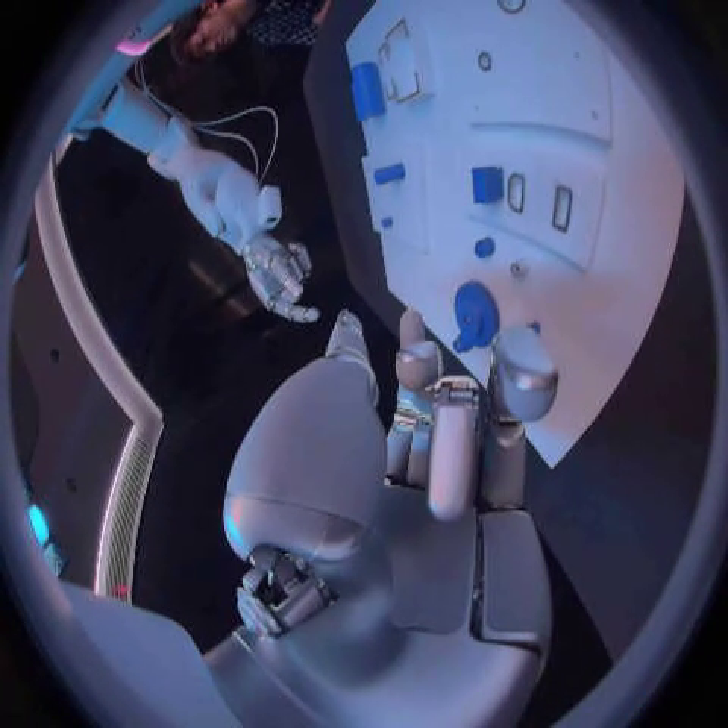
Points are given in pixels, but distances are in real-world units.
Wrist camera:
Please determine how far apart the point at column 463, row 208 and the point at column 480, row 181 are. A rough figure will do.
=> 55 mm.
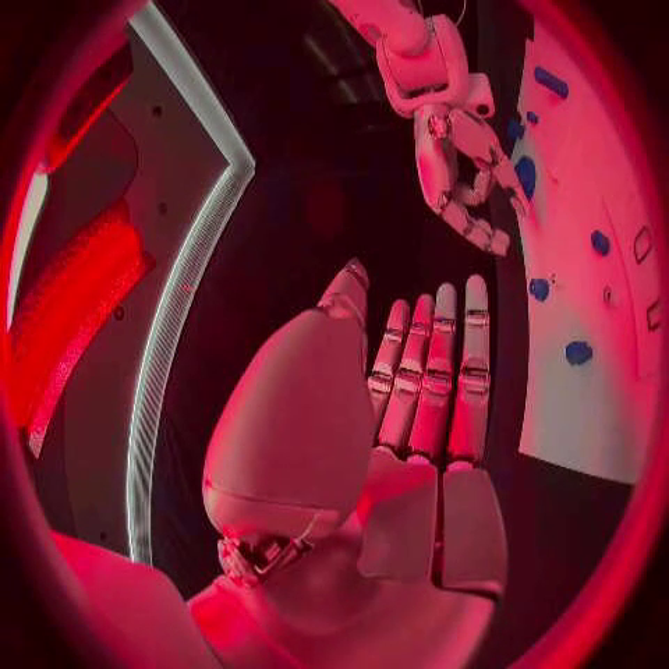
Please determine how far apart the point at column 209, row 176 and the point at column 259, row 240 are. A rough figure will do.
=> 722 mm.
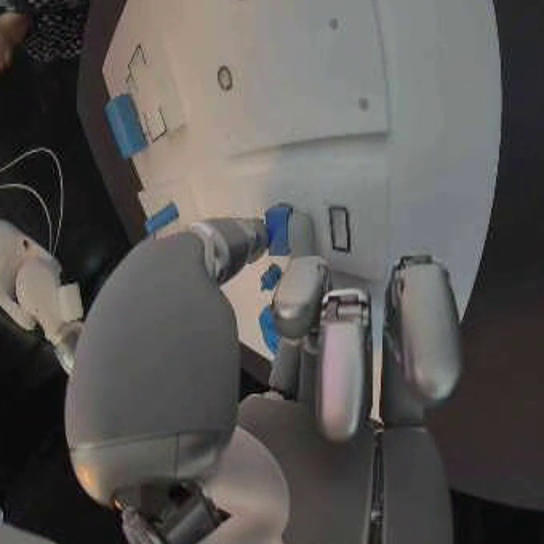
Please determine how far apart the point at column 213, row 130 and the point at column 154, row 133 are. A rough figure will do.
=> 66 mm.
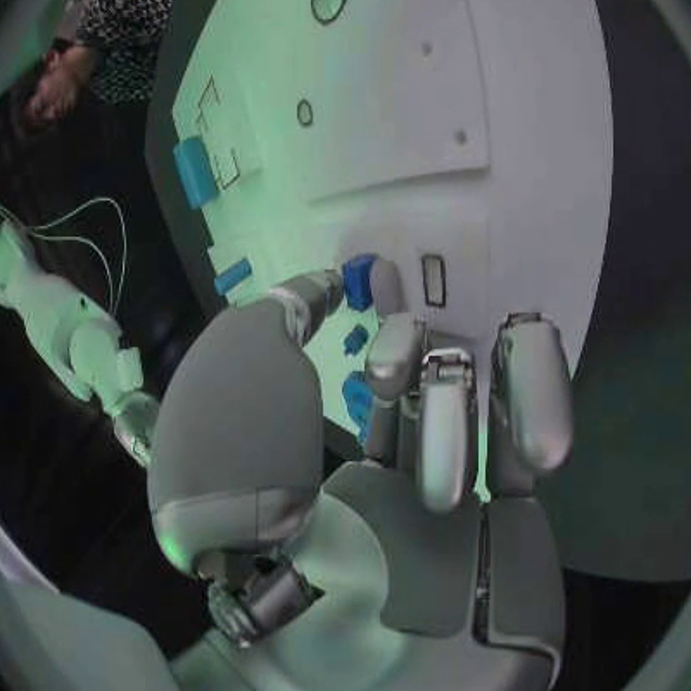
Please determine how far apart the point at column 177, row 239 and the point at column 320, row 140 are. A rough figure will do.
=> 499 mm.
